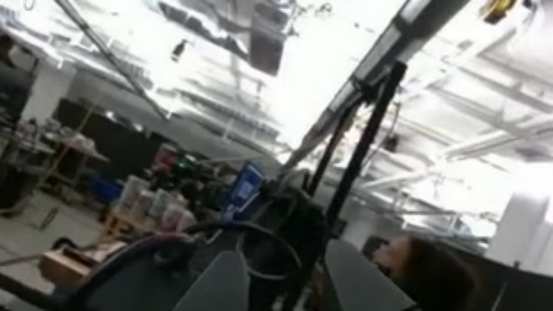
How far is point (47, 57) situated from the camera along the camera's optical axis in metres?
5.573

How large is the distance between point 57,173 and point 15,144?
1.688 feet

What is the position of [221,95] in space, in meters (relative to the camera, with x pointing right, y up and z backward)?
(-0.555, 0.589, -5.656)

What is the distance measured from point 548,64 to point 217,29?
281.0 centimetres

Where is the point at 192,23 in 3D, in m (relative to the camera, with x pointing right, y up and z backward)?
(-0.823, 1.275, -5.584)

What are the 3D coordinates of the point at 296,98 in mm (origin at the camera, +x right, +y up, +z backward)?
(167, 544, -5667)

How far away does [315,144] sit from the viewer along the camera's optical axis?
531.7cm

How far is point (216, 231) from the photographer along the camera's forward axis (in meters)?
0.510

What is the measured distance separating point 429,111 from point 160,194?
392.6cm

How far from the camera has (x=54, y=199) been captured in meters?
5.703

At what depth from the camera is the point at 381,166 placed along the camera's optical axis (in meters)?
6.040

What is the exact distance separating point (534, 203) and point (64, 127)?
14.463 ft

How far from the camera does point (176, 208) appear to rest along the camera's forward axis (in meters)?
2.256

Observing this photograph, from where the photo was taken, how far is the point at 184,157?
545.8cm

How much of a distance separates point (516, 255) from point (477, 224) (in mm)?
626

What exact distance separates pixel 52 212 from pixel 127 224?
3.651 metres

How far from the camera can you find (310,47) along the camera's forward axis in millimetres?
5471

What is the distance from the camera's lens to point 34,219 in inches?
221.16
